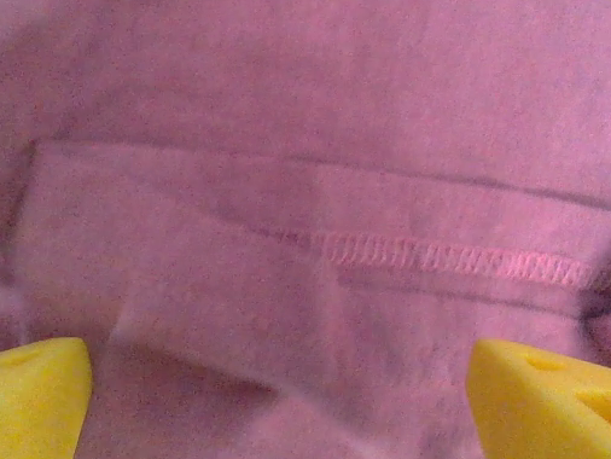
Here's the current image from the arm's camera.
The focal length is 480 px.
displacement to the fabric at pixel (280, 150), fingertip origin, gripper axes
Report lengths in mm.
right 0 mm, up 34 mm and forward 30 mm

